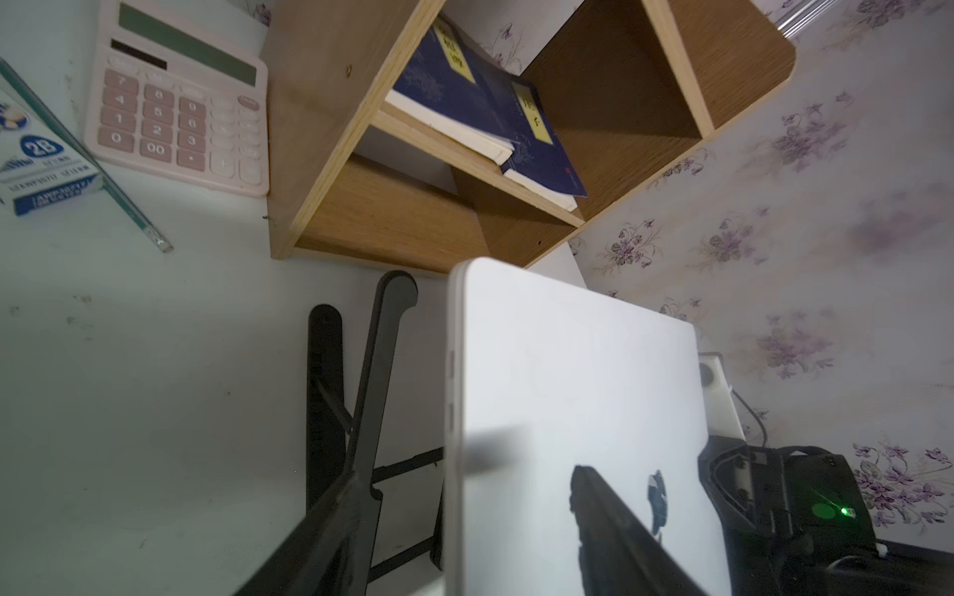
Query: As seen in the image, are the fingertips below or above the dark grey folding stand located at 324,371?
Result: below
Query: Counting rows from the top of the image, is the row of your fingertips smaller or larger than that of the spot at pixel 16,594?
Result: smaller
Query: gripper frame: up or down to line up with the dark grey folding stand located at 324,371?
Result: down
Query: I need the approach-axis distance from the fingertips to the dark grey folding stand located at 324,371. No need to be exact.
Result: about 17 cm
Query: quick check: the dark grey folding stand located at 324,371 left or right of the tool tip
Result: left
